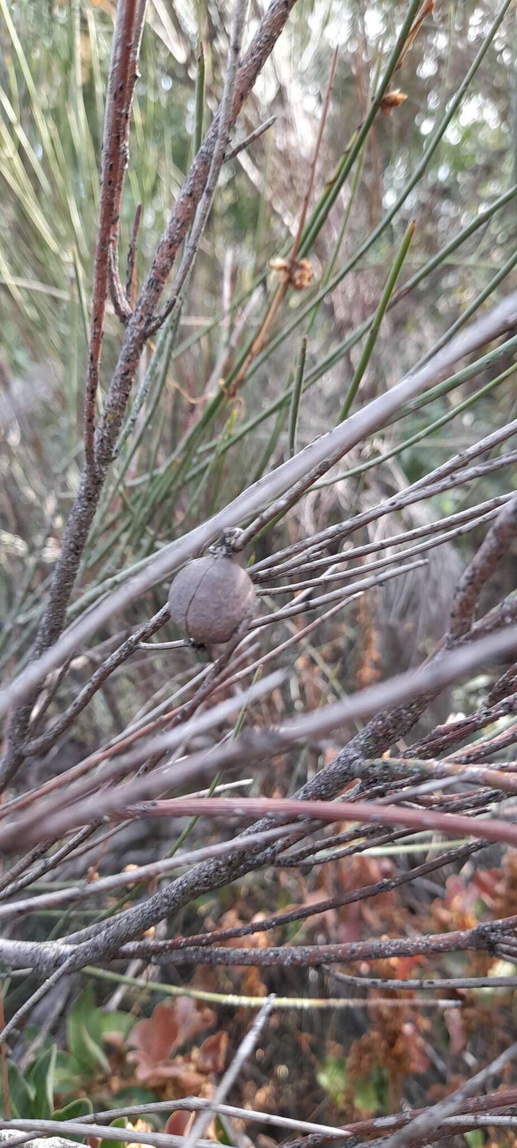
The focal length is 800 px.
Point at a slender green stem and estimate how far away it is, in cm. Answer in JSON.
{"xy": [378, 322], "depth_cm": 21.3}
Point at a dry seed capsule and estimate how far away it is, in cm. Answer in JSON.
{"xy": [212, 598], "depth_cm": 17.3}
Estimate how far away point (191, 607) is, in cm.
17.5
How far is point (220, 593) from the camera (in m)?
0.173
